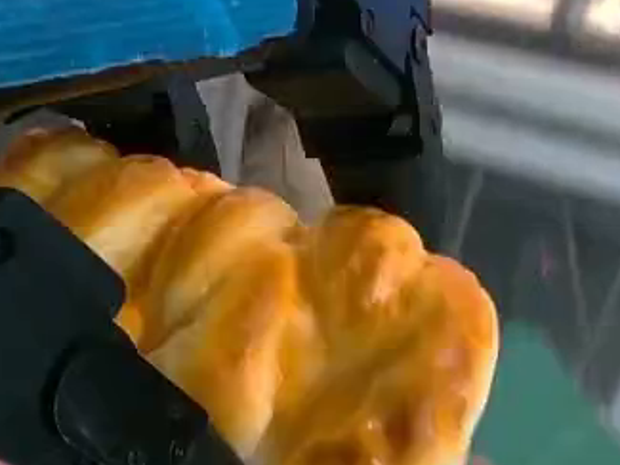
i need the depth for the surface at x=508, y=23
about 1.033 meters
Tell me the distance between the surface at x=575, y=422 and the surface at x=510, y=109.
about 0.608 meters
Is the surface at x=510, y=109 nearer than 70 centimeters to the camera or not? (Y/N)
N
